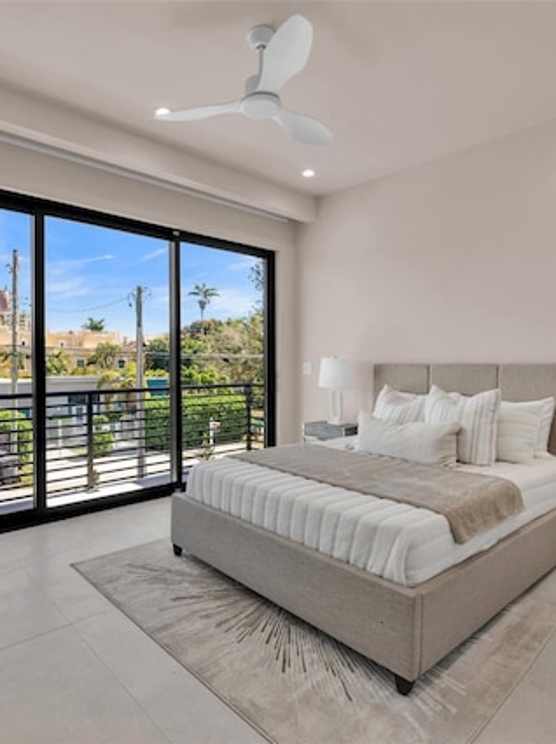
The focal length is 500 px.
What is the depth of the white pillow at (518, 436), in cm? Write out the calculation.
Edges: (519, 402), (519, 463)
Real size ≈ 39.7 cm
Apparent size = 463 - 402 = 61 px
Distance from the camera = focal length * real size / apparent size = 500 * 39.7 / 61 = 325.4 cm
